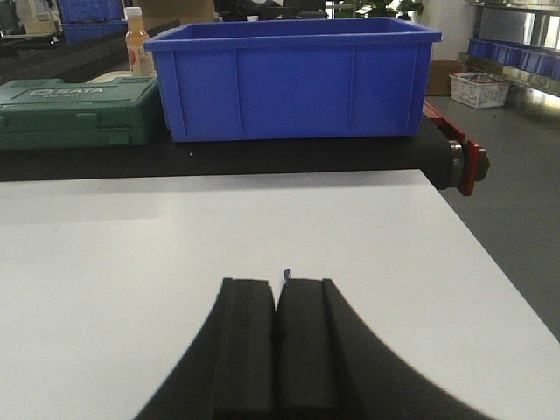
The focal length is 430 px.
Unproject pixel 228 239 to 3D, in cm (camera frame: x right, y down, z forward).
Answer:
(-6.5, 5.7, 55.4)

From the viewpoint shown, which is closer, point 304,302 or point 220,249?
point 304,302

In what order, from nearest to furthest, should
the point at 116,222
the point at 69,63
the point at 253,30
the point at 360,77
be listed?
1. the point at 116,222
2. the point at 360,77
3. the point at 253,30
4. the point at 69,63

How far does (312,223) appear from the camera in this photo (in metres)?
0.583

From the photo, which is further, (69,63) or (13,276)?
(69,63)

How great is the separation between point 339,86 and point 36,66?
87.2 cm

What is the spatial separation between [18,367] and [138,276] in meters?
0.142

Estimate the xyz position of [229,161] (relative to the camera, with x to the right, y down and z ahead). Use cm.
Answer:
(-8.6, -5.7, 75.0)

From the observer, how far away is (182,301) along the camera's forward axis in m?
0.444

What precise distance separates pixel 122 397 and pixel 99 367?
4.2cm

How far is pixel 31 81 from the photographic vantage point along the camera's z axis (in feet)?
3.067

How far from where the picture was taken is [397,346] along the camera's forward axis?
38.4cm

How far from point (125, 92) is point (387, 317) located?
644 millimetres

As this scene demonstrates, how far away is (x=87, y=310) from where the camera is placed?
0.437 metres

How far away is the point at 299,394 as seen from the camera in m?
0.078

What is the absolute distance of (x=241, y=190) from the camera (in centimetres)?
68.5

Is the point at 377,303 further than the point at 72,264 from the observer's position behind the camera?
No

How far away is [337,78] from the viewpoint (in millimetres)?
716

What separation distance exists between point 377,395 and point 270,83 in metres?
0.689

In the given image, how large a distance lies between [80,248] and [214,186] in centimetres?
22.5

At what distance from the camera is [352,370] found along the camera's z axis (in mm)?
77

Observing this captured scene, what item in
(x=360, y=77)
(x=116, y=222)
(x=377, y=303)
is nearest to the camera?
(x=377, y=303)

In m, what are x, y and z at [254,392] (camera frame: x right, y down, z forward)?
(-0.004, 0.034, 0.076)
